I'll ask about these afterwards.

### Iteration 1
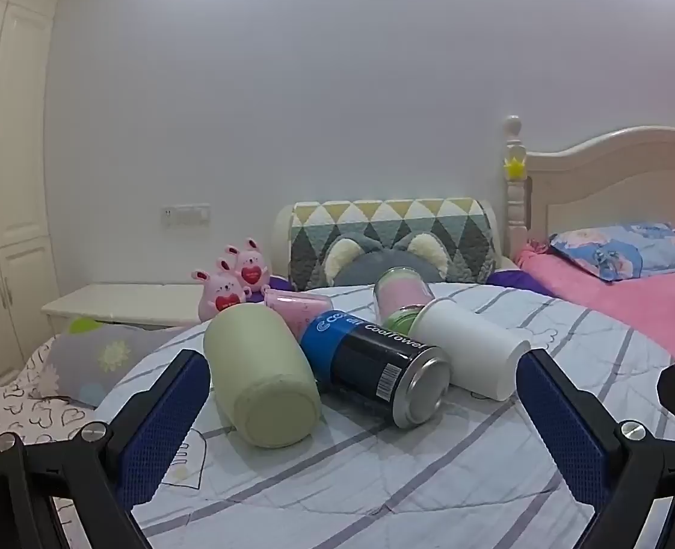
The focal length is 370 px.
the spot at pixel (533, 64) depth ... 1.095 metres

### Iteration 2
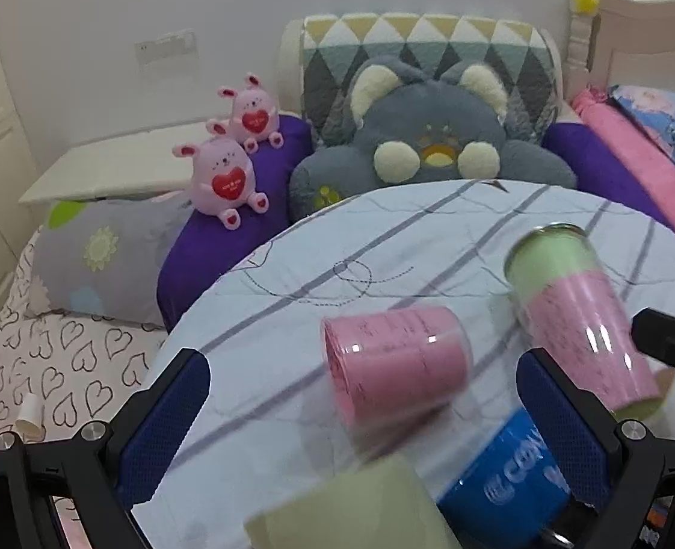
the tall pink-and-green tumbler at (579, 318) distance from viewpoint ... 0.168 metres
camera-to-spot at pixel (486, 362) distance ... 0.220 metres
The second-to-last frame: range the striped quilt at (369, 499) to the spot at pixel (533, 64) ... 1.479 metres
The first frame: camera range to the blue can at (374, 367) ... 0.250 metres

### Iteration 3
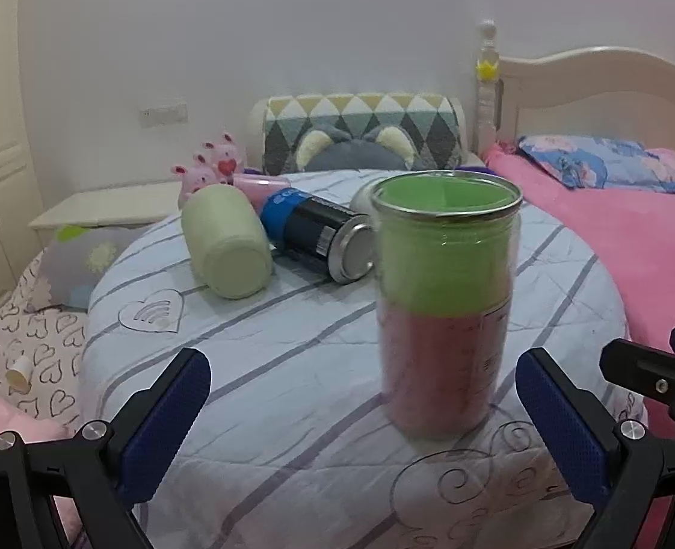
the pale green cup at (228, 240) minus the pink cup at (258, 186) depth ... -0.124 metres
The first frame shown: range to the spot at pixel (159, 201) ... 1.420 metres
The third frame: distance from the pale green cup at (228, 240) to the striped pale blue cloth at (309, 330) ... 0.096 metres
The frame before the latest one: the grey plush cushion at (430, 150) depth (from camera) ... 0.731 metres
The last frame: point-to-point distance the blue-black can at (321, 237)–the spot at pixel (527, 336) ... 0.182 metres
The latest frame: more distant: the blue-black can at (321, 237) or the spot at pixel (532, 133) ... the spot at pixel (532, 133)
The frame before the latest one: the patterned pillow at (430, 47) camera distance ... 0.758 metres
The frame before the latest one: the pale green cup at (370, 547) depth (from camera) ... 0.102 metres
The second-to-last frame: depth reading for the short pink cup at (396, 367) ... 0.166 metres
